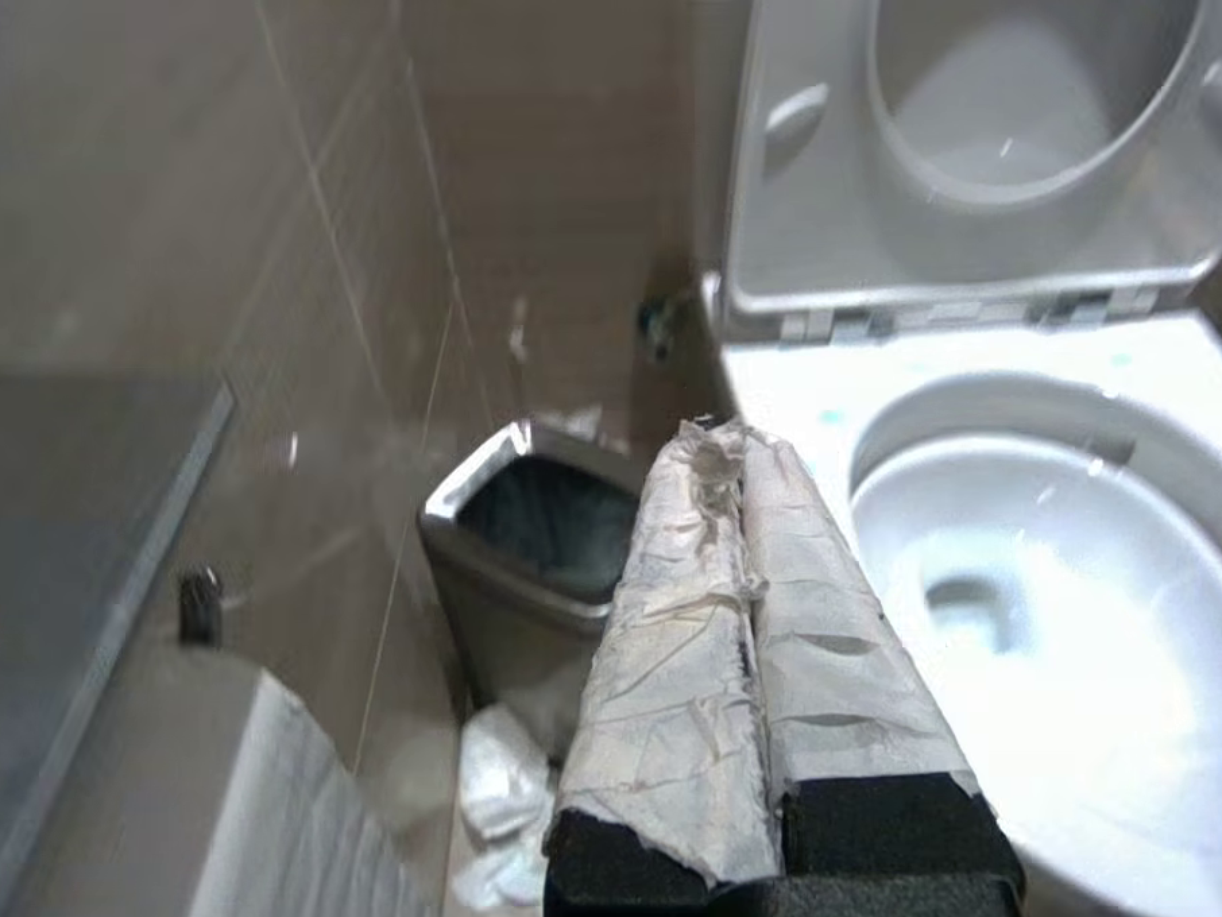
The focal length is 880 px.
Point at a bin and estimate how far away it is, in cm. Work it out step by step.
Pixel: (526, 521)
Endpoints: (473, 699), (554, 431)
Size in pixels = √((554 − 473)² + (699 − 431)²) = 280 px
Actual size ≈ 30.0 cm
Depth = focal length × actual size / size in pixels = 880 × 30.0 / 280 = 94.3 cm
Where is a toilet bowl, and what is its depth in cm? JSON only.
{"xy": [1137, 595], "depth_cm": 68.0}
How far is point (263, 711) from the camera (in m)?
0.295
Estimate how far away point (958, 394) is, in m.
0.701
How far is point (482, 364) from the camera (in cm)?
117.6
